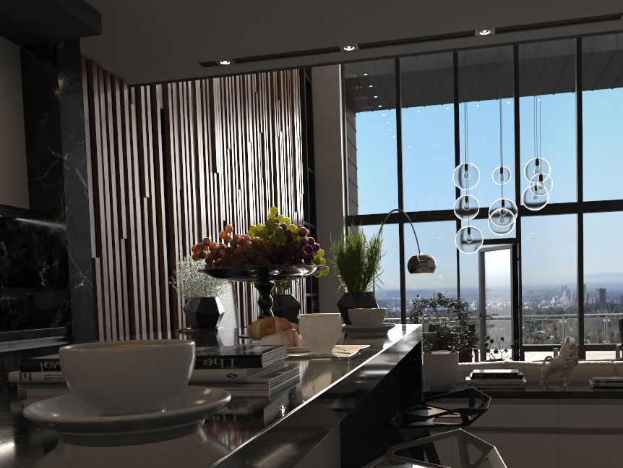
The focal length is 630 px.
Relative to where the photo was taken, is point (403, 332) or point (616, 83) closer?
point (403, 332)

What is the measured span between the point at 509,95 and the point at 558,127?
0.86 meters

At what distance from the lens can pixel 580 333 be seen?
8.95m

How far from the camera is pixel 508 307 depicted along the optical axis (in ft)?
31.0

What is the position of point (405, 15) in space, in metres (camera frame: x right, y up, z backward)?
(0.47, 1.07, -3.36)

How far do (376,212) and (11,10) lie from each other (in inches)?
289

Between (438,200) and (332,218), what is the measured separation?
162 cm

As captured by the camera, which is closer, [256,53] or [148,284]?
[256,53]

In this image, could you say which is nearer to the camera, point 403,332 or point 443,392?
point 403,332

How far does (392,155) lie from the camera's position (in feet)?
32.7

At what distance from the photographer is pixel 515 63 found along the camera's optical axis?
955cm

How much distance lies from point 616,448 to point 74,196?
316 centimetres

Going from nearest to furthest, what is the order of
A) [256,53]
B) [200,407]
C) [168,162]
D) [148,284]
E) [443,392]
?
[200,407] → [443,392] → [256,53] → [148,284] → [168,162]

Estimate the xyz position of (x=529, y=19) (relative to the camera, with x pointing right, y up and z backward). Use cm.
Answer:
(112, 108, -343)

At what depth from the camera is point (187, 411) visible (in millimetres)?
433

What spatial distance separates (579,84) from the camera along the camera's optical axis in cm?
931

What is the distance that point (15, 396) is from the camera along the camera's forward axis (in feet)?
2.33

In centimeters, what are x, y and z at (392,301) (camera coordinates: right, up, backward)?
(125, -104, -975)

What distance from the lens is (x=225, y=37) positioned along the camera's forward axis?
357cm

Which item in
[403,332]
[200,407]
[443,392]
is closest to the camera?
[200,407]

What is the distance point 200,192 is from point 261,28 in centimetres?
194

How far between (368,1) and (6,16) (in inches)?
64.6

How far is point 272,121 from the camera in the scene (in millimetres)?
7325
